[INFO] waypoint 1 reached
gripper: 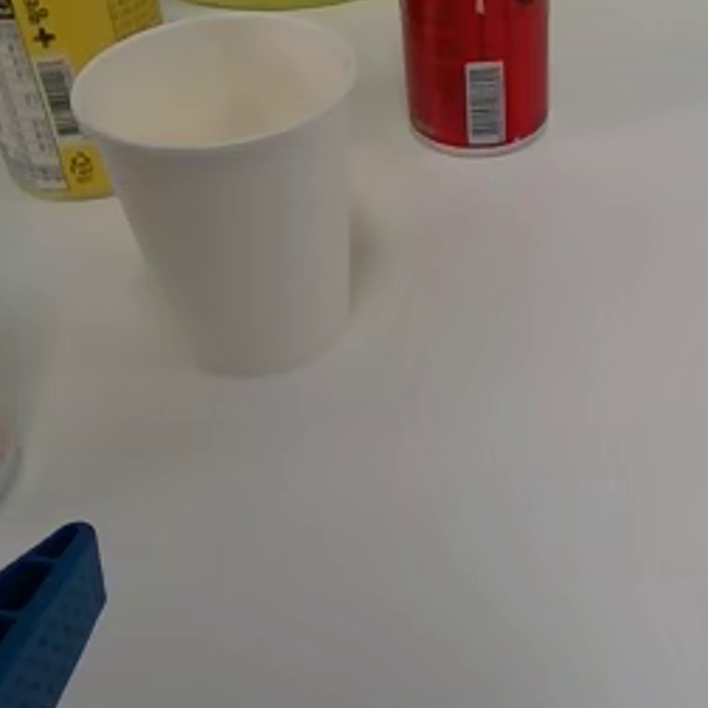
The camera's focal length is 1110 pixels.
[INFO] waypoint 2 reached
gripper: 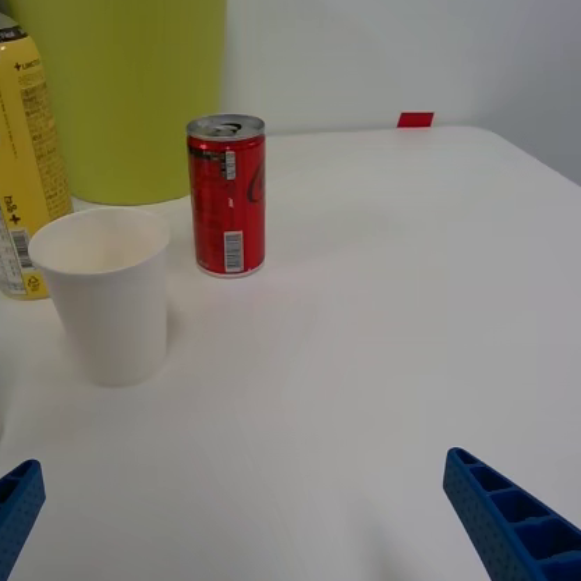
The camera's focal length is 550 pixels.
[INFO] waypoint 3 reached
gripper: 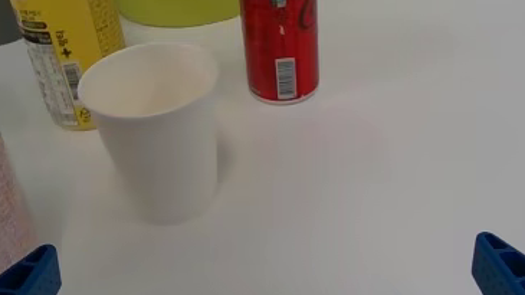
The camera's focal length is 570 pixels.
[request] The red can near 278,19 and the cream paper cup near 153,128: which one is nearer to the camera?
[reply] the cream paper cup
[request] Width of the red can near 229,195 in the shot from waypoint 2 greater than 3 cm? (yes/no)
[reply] yes
